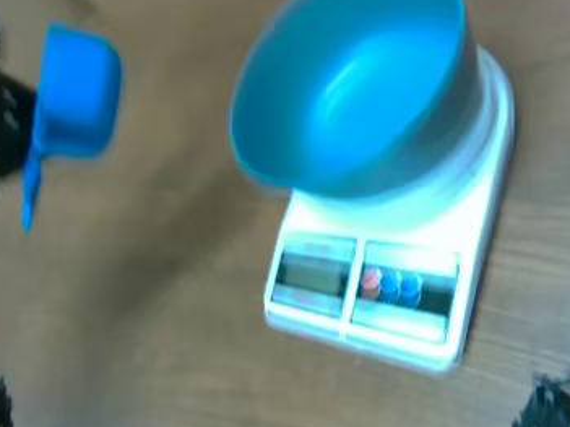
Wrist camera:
If I flick the scale located at x=377, y=262 sideways toward whichever left-or-right border of the image is closest, does it go right or left?
Right.
If the camera were level and pointing due north, would the scale located at x=377, y=262 be toward the west or east?
East.
